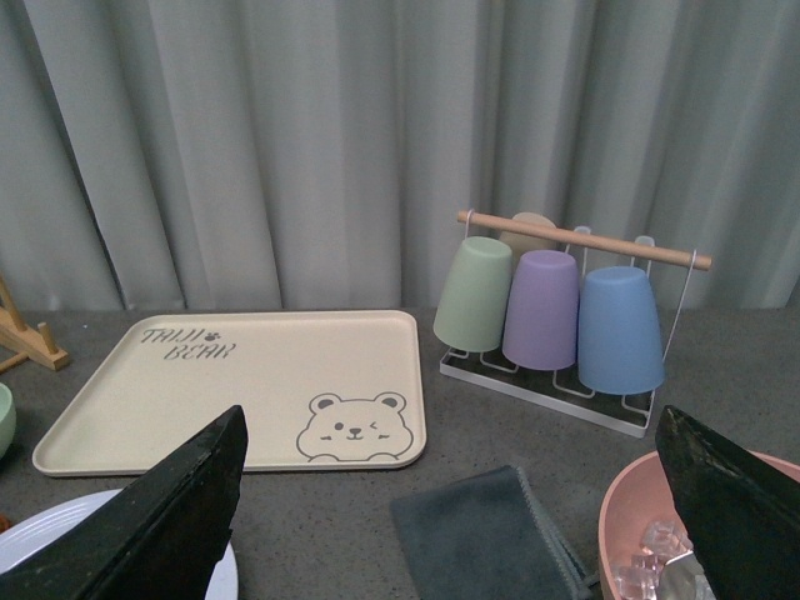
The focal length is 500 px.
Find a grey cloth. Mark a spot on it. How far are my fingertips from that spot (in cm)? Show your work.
Where the fingertips would meet: pixel (439, 418), depth ≈ 10.0 cm
Grey cloth: pixel (479, 540), depth ≈ 39.3 cm
Forward = object depth - fingertip depth = 39.3 - 10.0 = 29.3 cm
Right of the fingertips ≈ 5.4 cm
Down from the fingertips ≈ 16.3 cm
Total distance = √(forward² + right² + down²) = √(29.3² + 5.4² + 16.3²) = 34.0 cm
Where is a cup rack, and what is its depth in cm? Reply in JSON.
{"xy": [556, 390], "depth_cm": 54.7}
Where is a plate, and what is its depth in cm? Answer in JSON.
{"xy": [26, 538], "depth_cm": 37.9}
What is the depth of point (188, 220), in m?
0.66
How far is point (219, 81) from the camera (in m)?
0.56
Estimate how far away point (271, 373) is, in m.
0.59
